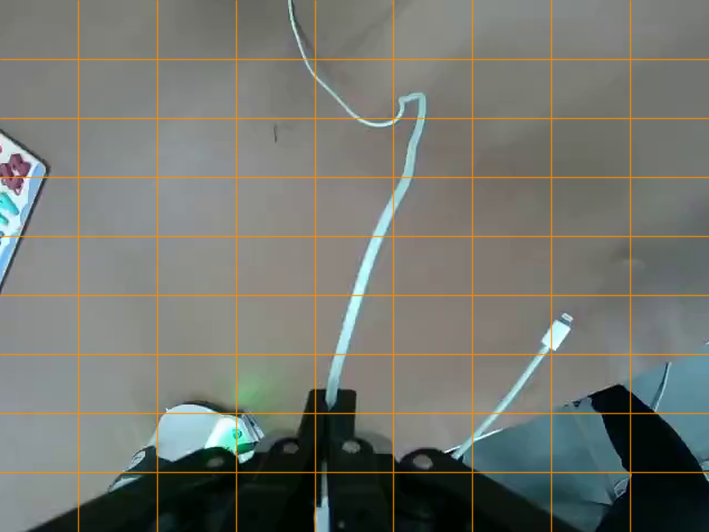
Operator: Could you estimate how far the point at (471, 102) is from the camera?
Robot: 19.9 inches.
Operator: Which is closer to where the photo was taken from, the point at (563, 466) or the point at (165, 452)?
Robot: The point at (165, 452).
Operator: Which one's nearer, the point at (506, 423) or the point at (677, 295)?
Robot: The point at (677, 295).
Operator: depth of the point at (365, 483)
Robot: 3.5 inches.
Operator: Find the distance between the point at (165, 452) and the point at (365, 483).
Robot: 24.6 inches.
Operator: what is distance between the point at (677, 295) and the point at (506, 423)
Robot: 10.9 inches.
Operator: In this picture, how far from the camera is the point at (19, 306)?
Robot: 27.2 inches.
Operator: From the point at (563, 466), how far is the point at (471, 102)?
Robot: 53.0 inches.
